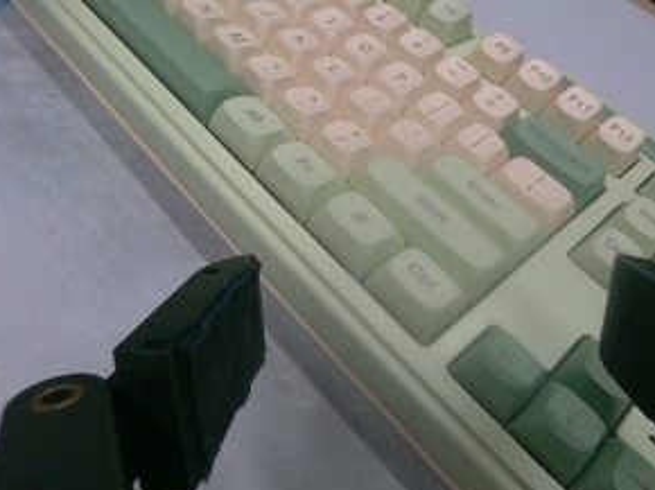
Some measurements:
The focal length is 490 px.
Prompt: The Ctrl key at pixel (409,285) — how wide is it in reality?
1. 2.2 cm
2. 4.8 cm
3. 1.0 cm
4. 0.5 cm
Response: 1

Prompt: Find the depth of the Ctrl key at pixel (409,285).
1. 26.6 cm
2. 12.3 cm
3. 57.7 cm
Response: 2

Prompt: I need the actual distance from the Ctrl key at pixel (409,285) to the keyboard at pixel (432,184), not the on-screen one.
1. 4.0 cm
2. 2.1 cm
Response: 1

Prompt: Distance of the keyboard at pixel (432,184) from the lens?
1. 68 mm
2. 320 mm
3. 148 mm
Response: 3

